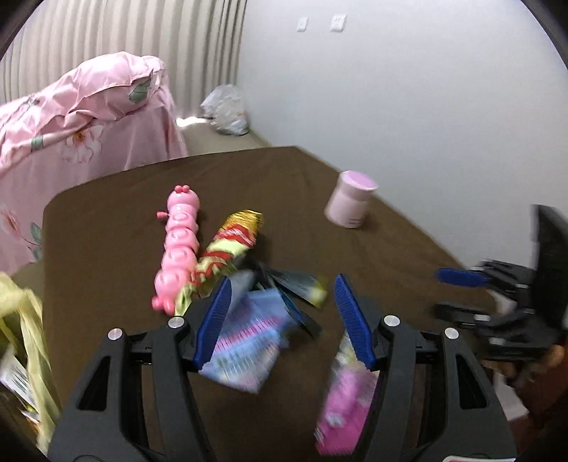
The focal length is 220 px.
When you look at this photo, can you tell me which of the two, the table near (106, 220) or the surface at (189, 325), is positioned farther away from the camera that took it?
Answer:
The table near (106, 220).
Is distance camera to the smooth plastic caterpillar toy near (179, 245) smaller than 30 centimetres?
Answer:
Yes.
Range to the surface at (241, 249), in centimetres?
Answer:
About 16.6 centimetres.
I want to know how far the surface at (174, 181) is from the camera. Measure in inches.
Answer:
About 11.4 inches.
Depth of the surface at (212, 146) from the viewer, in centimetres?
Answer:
About 146.3 centimetres.
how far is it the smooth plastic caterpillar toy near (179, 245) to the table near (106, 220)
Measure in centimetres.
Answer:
About 12.7 centimetres.
